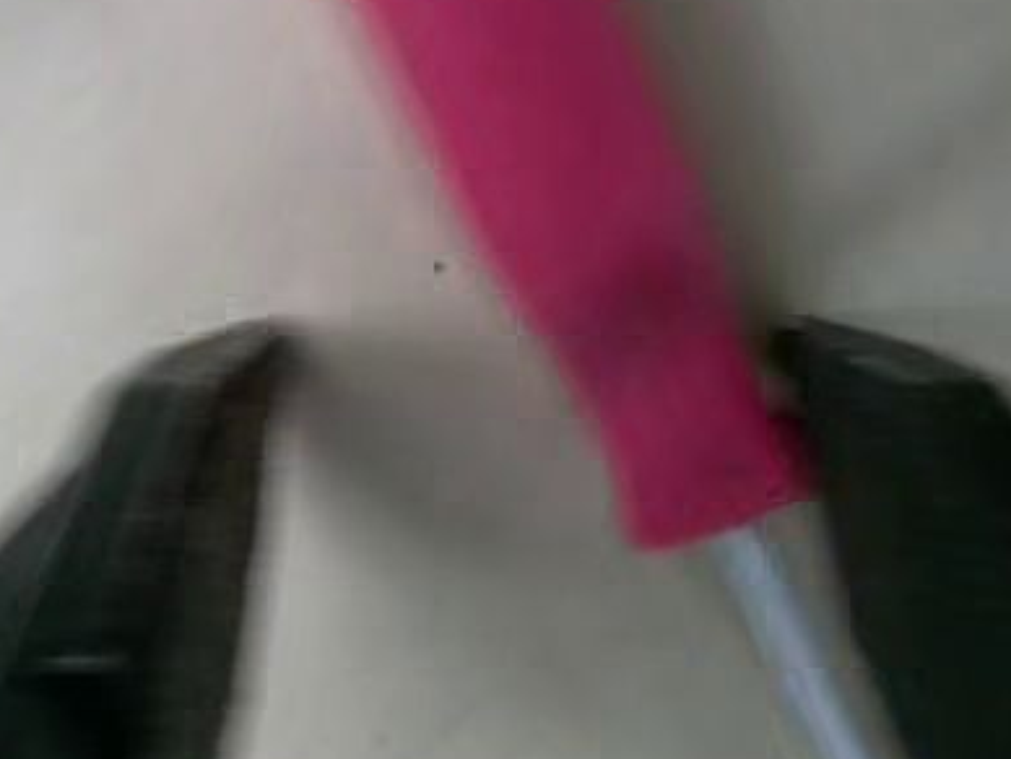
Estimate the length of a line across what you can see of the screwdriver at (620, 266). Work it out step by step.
Actual size ≈ 1.9 cm
Edges: (523, 316), (710, 220)
Size in the image = sqrt((710 - 523)^2 + (316 - 220)^2) = 210 px
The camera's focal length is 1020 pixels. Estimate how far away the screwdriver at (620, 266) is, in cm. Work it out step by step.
Depth = focal length * actual size / size in the image = 1020 * 1.9 / 210 = 9.2 cm
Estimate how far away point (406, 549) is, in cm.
10.5
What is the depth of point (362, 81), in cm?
9.5
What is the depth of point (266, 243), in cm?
9.9
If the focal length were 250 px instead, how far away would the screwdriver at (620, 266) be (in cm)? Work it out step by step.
Depth = focal length * actual size / size in the image = 250 * 1.9 / 210 = 2.3 cm
